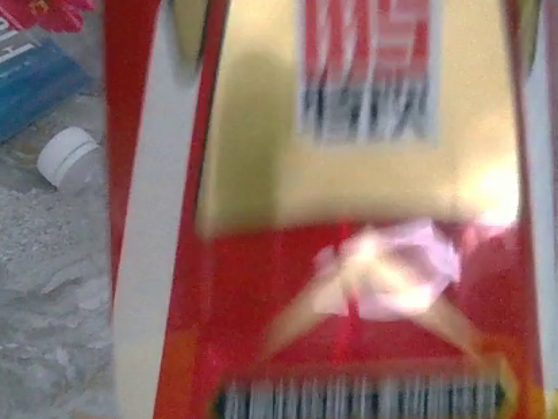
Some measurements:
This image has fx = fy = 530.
Give the depth of the blurred red-and-gold labelled bottle at 327,166 relative to the camera. In cm, please.
=> 6.2 cm
What's the distance to point 377,311 from the camera position in cm?
=> 6.4 cm
What's the range from the camera to point 180,175 in cm?
=> 6.3 cm
Between point 360,357 and point 26,304, what's closest to the camera?
=> point 360,357
Is the gap between the camera and point 26,264 smaller than 20 cm? True or false?
=> false
Depth to point 84,231, please. In cm, please.
=> 27.9 cm
In this picture, how far from the camera is point 337,392 in cm?
=> 6.4 cm
